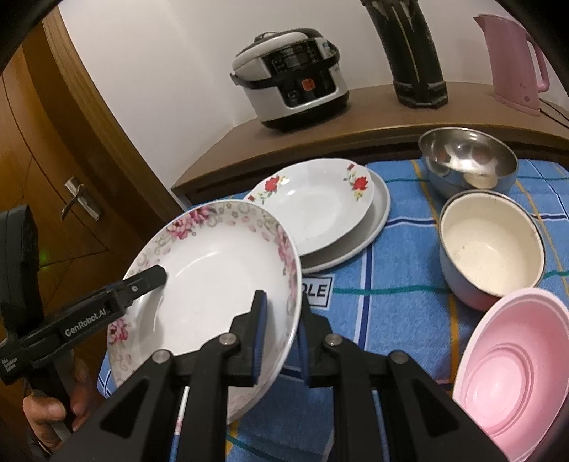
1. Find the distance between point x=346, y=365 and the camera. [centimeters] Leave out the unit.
6.3
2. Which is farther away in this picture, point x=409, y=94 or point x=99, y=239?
point x=99, y=239
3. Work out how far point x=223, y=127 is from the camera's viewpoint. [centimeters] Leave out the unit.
67.4
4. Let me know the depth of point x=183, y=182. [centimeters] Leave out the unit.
47.9
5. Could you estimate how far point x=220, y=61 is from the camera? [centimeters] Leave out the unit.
53.3
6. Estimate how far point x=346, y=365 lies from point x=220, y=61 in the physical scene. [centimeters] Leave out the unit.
84.2
